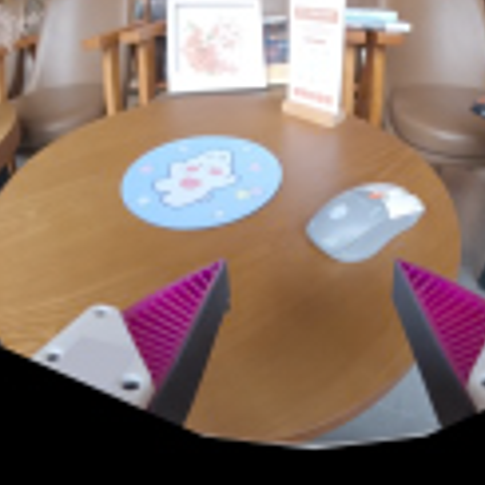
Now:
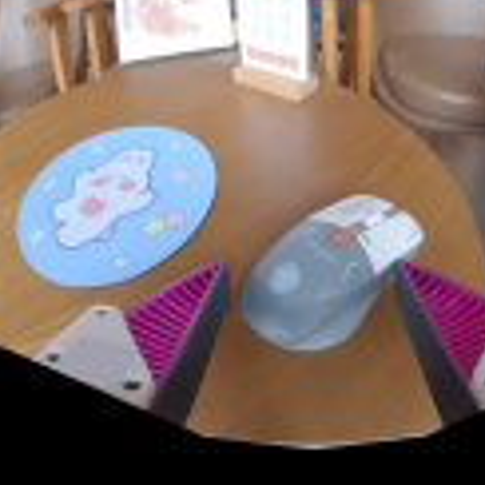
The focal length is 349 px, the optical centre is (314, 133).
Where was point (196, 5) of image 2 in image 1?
[236, 50]
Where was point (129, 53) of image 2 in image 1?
[177, 85]
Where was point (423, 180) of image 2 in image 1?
[418, 177]
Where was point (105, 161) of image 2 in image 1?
[193, 156]
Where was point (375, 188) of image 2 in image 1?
[386, 179]
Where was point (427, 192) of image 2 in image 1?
[420, 183]
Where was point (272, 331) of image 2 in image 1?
[328, 243]
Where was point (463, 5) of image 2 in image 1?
[461, 60]
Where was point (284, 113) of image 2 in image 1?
[322, 134]
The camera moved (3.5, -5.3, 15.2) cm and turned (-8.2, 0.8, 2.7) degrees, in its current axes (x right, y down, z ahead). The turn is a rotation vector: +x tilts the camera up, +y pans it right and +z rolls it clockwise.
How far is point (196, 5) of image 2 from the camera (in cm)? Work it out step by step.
In image 1: (236, 50)
Lens distortion: too large to triangulate
Depth ≈ 79.7 cm
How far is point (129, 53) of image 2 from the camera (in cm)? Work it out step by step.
In image 1: (177, 85)
Lens distortion: too large to triangulate
Depth ≈ 72.9 cm
